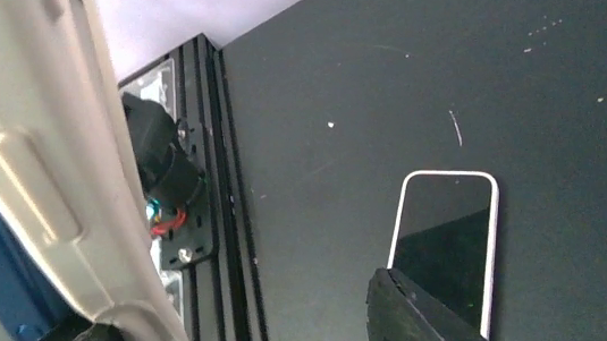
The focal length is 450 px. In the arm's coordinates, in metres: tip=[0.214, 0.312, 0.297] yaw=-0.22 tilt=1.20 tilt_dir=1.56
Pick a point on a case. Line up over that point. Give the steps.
Case: pixel (35, 126)
Going straight down, the gripper lands at: (259, 292)
Offset right in the image: about 0.001 m
Offset up in the image: about 0.000 m
Image right, in the arm's axes = (cos(yaw), sin(yaw)) = (cos(-0.22), sin(-0.22)) = (0.976, -0.218)
Image up, in the arm's axes = (-sin(yaw), cos(yaw)) = (0.218, 0.976)
Move = offset right * image right + offset up * image up = 0.001 * (0.976, -0.218) + 0.000 * (0.218, 0.976) = (0.001, 0.000) m
Goal = tip + move = (0.214, 0.312) + (0.001, 0.000) = (0.215, 0.312) m
Length of the move = sqrt(0.001^2 + 0.000^2) = 0.001 m
Lined up before moving (within 0.02 m)? 0.001 < 0.02, so yes
